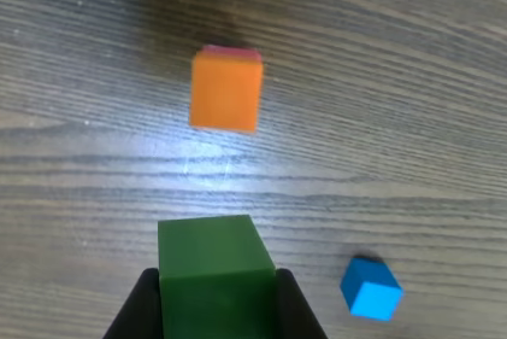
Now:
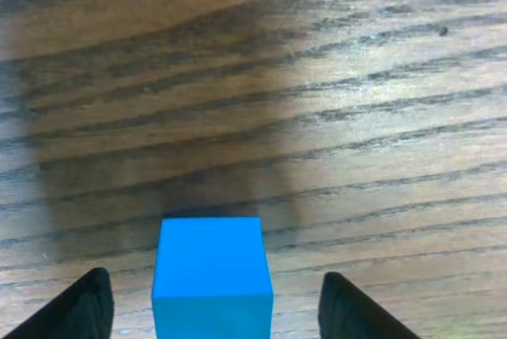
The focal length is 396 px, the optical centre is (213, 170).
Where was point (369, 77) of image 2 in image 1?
[442, 226]
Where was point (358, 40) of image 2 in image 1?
[442, 214]
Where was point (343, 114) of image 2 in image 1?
[430, 235]
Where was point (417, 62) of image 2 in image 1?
[458, 224]
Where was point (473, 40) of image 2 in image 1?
[477, 222]
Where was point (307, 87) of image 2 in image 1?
[422, 224]
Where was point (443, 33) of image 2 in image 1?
[468, 218]
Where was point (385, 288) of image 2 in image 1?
[424, 307]
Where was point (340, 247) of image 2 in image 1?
[412, 285]
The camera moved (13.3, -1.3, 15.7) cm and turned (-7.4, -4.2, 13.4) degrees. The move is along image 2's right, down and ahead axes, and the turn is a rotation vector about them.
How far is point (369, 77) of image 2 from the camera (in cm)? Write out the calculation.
Same point in image 1: (442, 226)
Lens distortion: small
Without the rotation = (442, 226) rotated by (7.4, 4.2, -13.4) degrees = (483, 116)
Shift in x = 483 - 369 = 114 px
Pixels from centre = 483 - 213 = 270 px
Depth = (focal length * move right - pixels from centre * move ahead) / shift = (396 * 13.3 - 270 * 15.7) / 114 = (5266.8 - 4239) / 114 = 1027.8 / 114 = 9.0 cm
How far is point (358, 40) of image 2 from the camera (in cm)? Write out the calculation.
Same point in image 1: (442, 214)
Lens distortion: small
Without the rotation = (442, 214) rotated by (7.4, 4.2, -13.4) degrees = (481, 104)
Shift in x = 481 - 358 = 123 px
Pixels from centre = 481 - 213 = 268 px
Depth = (focal length * move right - pixels from centre * move ahead) / shift = (396 * 13.3 - 268 * 15.7) / 123 = (5266.8 - 4207.6) / 123 = 1059.2 / 123 = 8.6 cm
